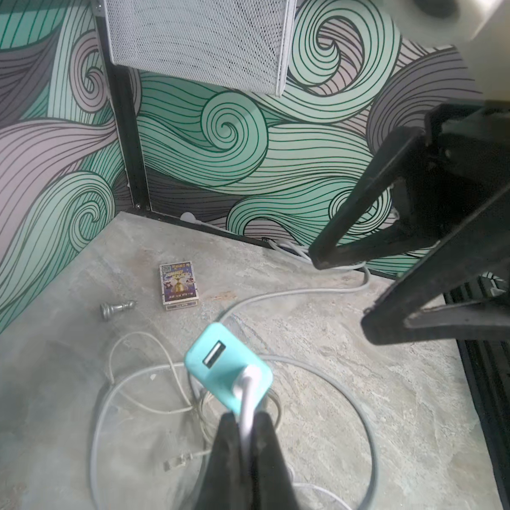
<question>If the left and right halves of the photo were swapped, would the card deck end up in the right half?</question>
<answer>yes</answer>
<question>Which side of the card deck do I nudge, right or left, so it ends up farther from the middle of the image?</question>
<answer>right</answer>
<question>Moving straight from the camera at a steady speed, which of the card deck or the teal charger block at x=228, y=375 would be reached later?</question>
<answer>the card deck</answer>
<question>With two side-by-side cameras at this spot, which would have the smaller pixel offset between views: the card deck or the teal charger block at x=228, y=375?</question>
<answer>the card deck</answer>
